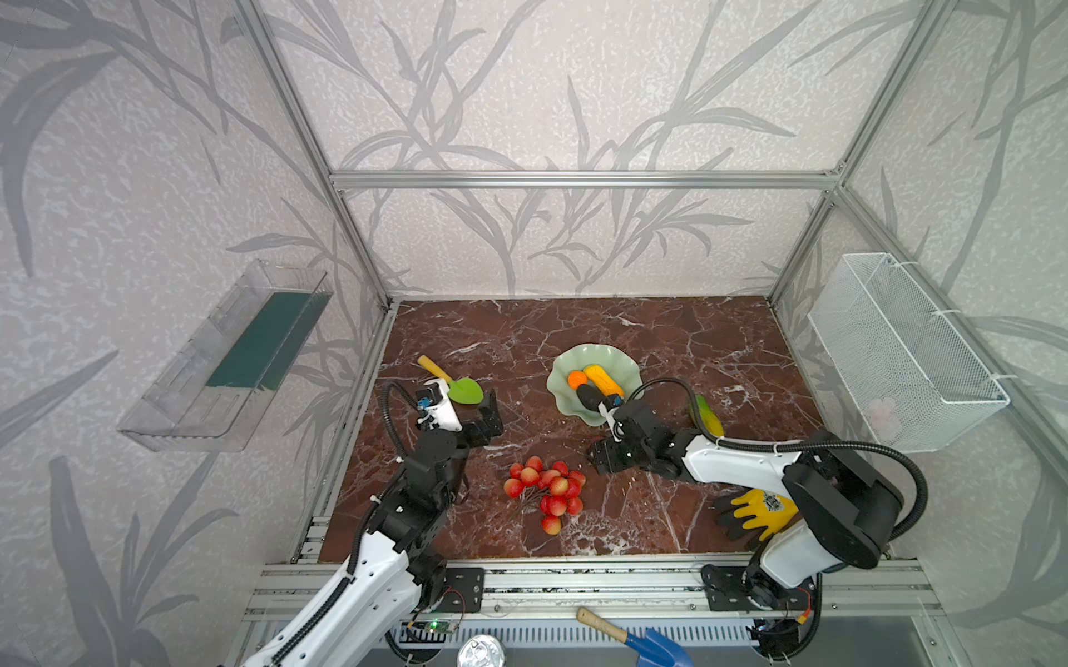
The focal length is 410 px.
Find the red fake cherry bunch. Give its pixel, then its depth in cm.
(556, 492), 78.3 cm
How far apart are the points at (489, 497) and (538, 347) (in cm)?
41.1
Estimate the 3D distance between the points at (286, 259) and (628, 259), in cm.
83.7
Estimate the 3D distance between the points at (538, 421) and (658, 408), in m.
0.30
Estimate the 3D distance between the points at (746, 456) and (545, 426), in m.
0.52
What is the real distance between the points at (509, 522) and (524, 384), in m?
0.33
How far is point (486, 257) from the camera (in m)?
1.17
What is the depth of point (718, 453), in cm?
59.2
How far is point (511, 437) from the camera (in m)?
0.95
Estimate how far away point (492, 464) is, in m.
0.91
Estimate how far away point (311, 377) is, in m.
0.93
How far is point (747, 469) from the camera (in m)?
0.55
